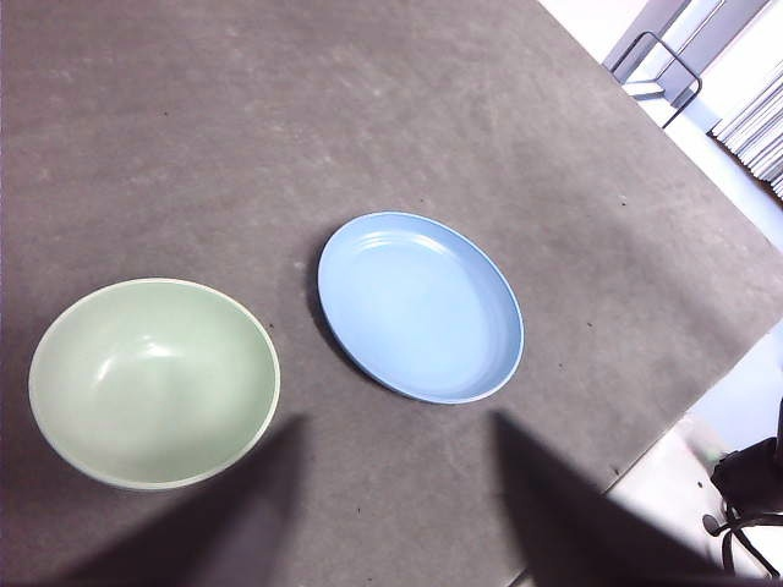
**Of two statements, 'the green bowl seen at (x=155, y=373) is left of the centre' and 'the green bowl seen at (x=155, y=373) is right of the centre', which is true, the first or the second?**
The first

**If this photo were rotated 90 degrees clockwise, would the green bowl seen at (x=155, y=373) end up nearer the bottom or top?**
Top

